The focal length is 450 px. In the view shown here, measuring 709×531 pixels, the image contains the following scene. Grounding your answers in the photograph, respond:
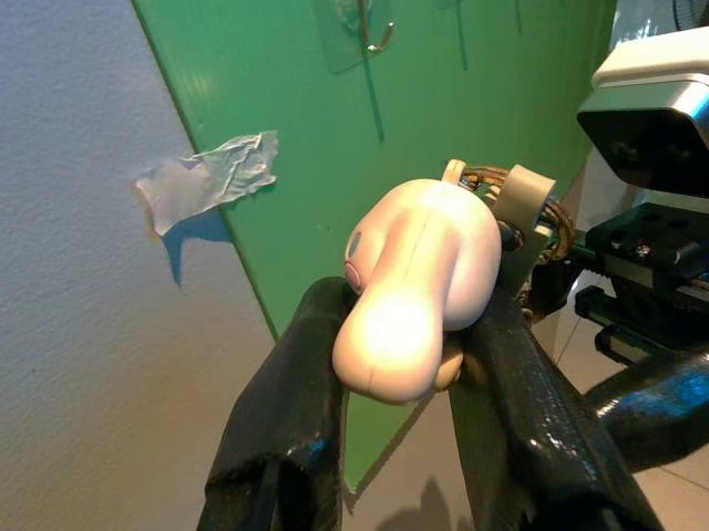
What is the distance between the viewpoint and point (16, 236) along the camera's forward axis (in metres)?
0.154

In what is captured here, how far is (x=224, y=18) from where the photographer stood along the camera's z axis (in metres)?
0.176

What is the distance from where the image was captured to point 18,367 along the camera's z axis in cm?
16.7

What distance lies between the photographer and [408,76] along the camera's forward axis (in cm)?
26.6

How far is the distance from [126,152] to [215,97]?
4.1 cm

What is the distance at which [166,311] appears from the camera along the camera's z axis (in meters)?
0.204

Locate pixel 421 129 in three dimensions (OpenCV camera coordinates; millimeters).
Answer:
(40, -87, 291)

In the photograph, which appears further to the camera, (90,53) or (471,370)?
(90,53)

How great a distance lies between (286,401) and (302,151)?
17.8 centimetres

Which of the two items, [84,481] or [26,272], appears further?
[84,481]

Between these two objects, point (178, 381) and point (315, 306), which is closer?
point (315, 306)

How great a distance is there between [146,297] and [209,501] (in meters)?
0.153

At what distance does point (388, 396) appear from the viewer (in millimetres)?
65

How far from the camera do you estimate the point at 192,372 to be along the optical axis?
0.736ft

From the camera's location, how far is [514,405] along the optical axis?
63mm

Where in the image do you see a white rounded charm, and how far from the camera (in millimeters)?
(415, 282), 68 millimeters

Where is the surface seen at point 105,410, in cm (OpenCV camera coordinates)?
(-11.1, 6.5, 19.7)

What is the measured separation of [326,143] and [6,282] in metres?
0.149
